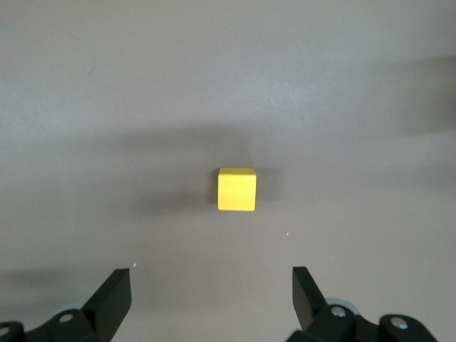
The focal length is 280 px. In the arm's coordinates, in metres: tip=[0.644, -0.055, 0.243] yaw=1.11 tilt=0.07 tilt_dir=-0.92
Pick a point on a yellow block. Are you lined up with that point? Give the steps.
Yellow block: pixel (236, 181)
Spot straight below the gripper: (224, 189)
Offset right in the image ≈ 0.016 m
Offset up in the image ≈ 0.010 m
Image right, in the arm's axes = (cos(yaw), sin(yaw)) = (cos(1.11), sin(1.11)) = (0.445, 0.896)
Image up, in the arm's axes = (-sin(yaw), cos(yaw)) = (-0.896, 0.445)
Move = offset right · image right + offset up · image up = 0.016 · (0.445, 0.896) + 0.010 · (-0.896, 0.445) = (-0.002, 0.019) m
Goal = tip + move = (0.644, -0.055) + (-0.002, 0.019) = (0.642, -0.036) m
Length of the move = √((-0.002)² + 0.019²) = 0.019 m
Lined up (within 0.02 m)? 0.019 < 0.02, so yes
